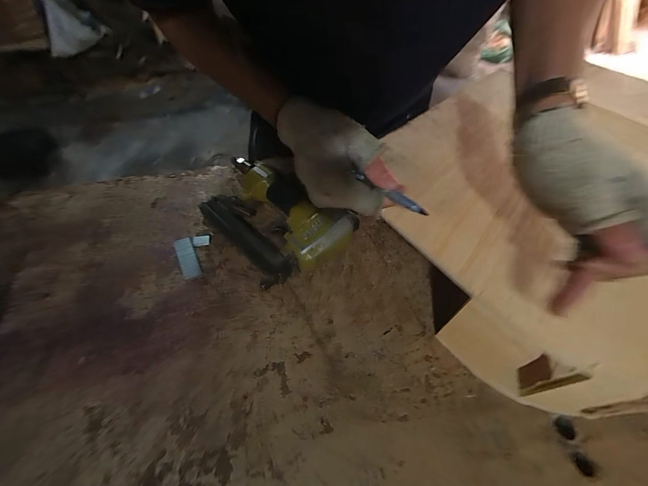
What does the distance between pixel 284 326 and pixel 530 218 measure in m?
0.318

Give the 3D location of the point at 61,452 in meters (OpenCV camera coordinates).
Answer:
(-0.256, 0.204, 0.280)

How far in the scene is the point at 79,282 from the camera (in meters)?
0.379

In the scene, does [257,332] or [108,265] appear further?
[108,265]

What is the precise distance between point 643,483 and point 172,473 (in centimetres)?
47.1

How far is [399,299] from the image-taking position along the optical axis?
15.52 inches

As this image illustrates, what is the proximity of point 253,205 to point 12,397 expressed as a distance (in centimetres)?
35.8

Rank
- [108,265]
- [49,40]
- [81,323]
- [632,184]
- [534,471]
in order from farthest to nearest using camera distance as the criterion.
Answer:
[49,40] → [108,265] → [81,323] → [534,471] → [632,184]

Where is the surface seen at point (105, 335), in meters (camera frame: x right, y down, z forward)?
(-0.269, 0.114, 0.353)

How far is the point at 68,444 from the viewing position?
284 millimetres

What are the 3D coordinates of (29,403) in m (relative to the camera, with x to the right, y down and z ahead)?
(-0.316, 0.172, 0.307)

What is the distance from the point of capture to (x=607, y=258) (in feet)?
0.632

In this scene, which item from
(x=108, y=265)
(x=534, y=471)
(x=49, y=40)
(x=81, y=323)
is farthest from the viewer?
(x=49, y=40)

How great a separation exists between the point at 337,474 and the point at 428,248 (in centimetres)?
24.3

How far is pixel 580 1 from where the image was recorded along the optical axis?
251 millimetres

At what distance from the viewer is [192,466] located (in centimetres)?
27.7

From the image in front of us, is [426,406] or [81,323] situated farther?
[81,323]

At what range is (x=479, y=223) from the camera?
12.71 inches

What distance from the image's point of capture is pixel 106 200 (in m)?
0.464

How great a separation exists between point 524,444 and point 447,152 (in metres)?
0.353

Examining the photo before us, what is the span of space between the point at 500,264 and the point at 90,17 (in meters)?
2.035

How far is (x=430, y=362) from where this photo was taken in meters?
0.347

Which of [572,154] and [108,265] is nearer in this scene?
[572,154]
